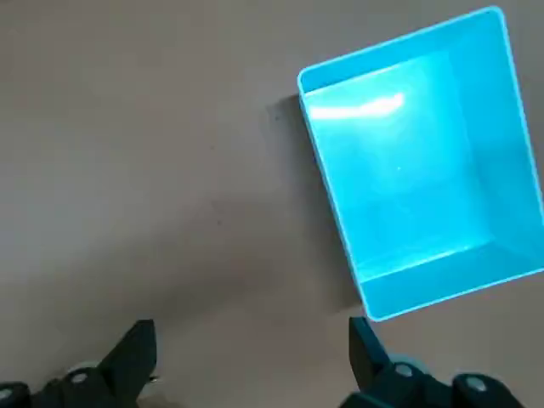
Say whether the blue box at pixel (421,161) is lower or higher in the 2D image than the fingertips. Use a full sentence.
The blue box at pixel (421,161) is higher in the 2D image.
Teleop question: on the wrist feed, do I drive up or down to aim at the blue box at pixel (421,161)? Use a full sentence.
In the camera picture, the vertical way to aim at the blue box is up.
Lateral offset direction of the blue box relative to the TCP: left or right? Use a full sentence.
With respect to the fingers, the blue box is located on the right.
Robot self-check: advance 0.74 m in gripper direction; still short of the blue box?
No.
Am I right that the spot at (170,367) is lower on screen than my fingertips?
Yes.
